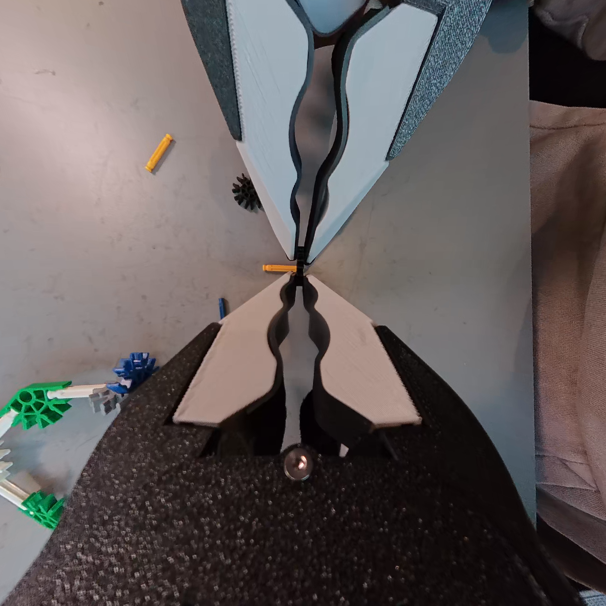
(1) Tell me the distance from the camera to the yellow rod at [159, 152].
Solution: 15.6 centimetres.
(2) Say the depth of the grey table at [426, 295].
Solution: 16.7 centimetres.
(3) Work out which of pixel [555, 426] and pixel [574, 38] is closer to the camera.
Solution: Pixel [555, 426].
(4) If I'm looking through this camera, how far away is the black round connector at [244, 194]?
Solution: 15.8 centimetres.
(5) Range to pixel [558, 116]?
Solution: 19.4 centimetres.
